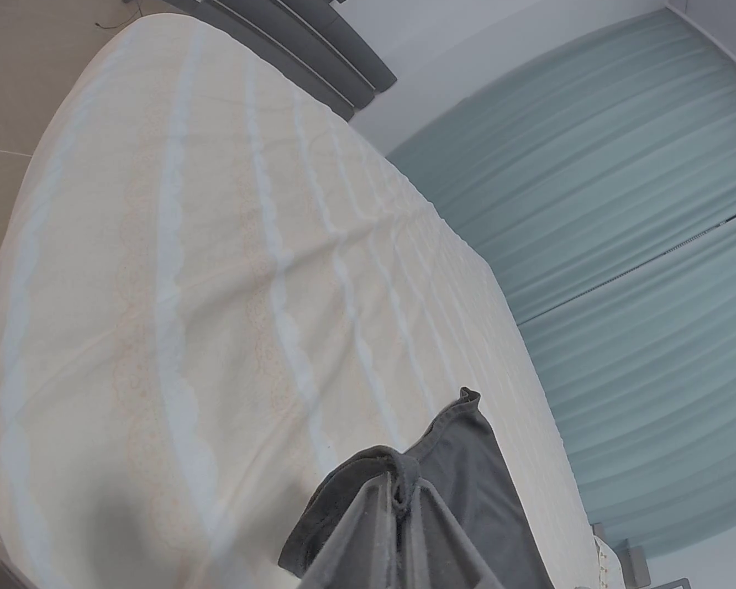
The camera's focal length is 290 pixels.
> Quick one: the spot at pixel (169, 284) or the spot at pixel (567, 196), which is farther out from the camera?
spot at pixel (567, 196)
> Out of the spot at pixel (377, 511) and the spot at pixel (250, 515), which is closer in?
spot at pixel (377, 511)
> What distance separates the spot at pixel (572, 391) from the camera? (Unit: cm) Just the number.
122.8
